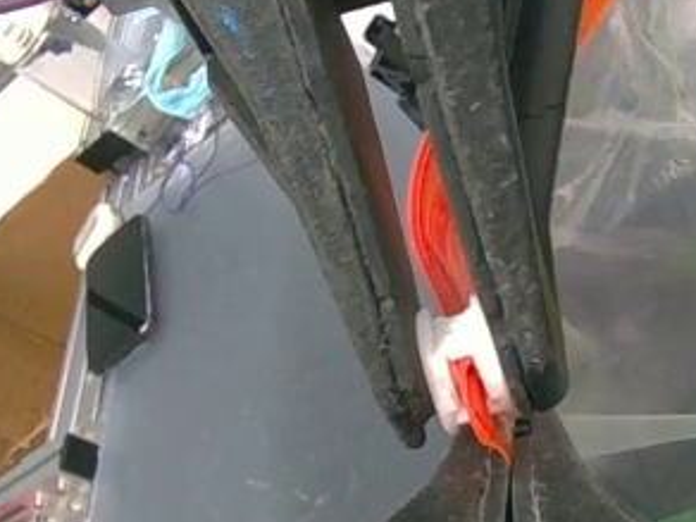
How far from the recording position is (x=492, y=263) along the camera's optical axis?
0.365 feet

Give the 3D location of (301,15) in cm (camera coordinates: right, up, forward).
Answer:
(-0.4, 2.6, 11.2)

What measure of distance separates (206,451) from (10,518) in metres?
0.225

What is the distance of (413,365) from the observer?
0.117 meters

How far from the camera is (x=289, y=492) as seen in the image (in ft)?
2.026

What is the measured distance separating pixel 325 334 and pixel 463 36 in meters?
0.564

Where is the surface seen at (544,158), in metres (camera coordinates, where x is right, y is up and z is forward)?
(0.025, 0.013, 0.129)

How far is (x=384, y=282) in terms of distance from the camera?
113mm

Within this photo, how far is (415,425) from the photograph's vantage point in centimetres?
11.6

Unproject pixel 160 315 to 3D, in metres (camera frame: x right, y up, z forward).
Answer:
(-0.144, -0.044, 0.858)

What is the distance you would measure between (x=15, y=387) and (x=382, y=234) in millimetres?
1411

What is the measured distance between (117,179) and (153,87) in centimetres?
20.8

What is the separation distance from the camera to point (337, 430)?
24.08 inches

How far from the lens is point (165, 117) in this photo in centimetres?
96.6

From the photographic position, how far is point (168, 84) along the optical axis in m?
0.879

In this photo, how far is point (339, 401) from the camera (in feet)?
2.050
